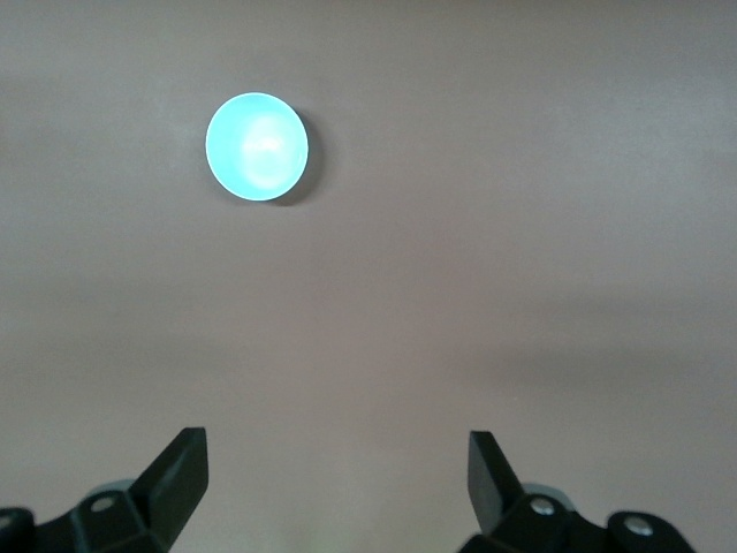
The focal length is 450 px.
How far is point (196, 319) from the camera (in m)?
0.600
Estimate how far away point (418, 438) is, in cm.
61.1
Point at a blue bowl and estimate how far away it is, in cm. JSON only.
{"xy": [256, 146], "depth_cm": 54.8}
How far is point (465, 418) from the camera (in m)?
0.602
